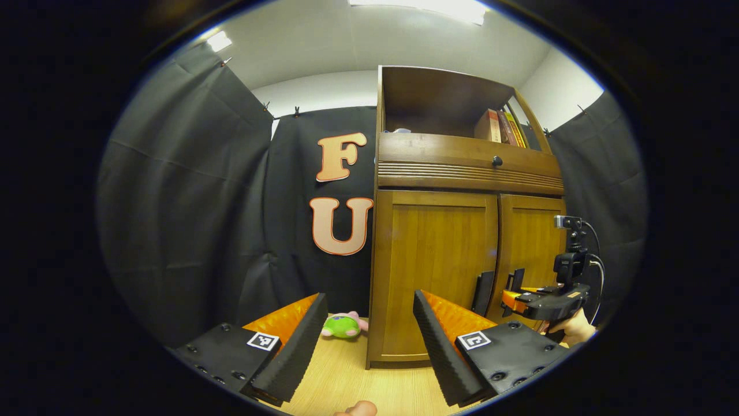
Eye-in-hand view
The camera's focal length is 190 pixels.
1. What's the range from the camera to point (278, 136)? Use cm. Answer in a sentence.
The distance from the camera to point (278, 136) is 104 centimetres.
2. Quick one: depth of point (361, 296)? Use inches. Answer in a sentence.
Point (361, 296) lies at roughly 37 inches from the camera.
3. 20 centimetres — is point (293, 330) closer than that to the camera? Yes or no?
yes
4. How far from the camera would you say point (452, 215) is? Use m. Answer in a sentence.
The z-distance from the camera to point (452, 215) is 0.37 metres.
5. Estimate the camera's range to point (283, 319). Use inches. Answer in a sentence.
In this image, the depth of point (283, 319) is roughly 4 inches.
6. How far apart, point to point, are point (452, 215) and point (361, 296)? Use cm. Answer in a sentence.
The direct distance between point (452, 215) and point (361, 296) works out to 81 centimetres.
